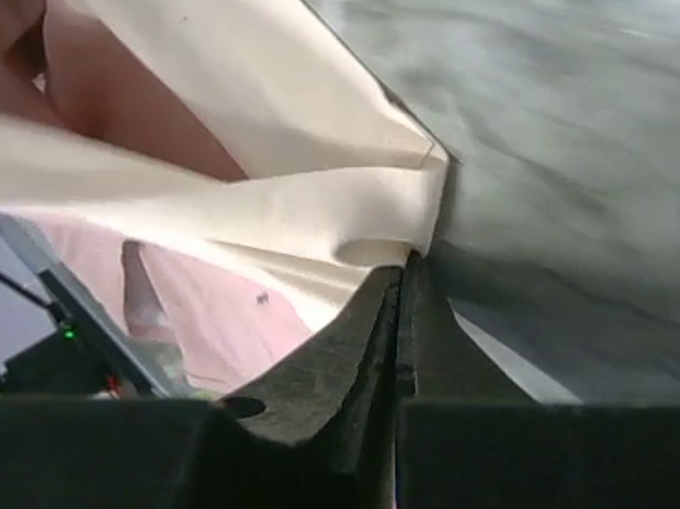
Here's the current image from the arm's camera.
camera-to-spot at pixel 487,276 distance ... 13.3 centimetres.
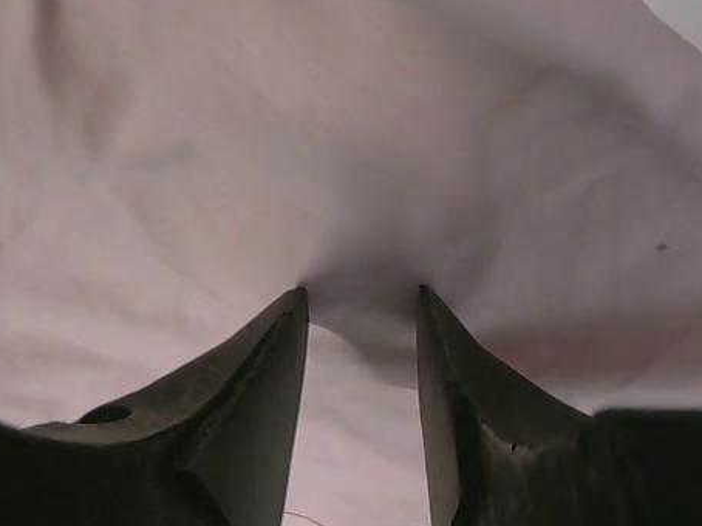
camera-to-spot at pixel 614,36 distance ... 10.3 centimetres.
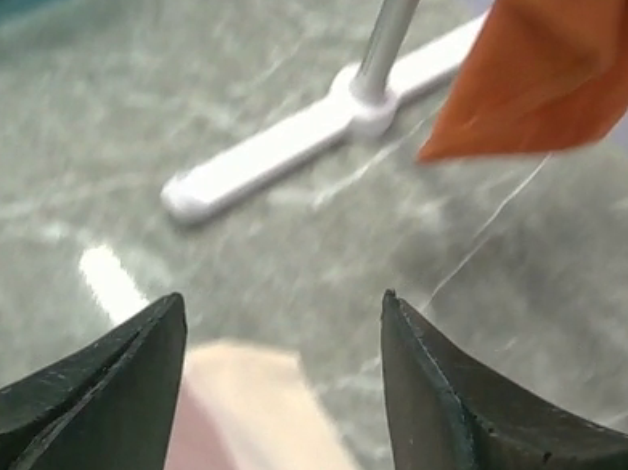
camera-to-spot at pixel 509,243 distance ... 49.5 centimetres.
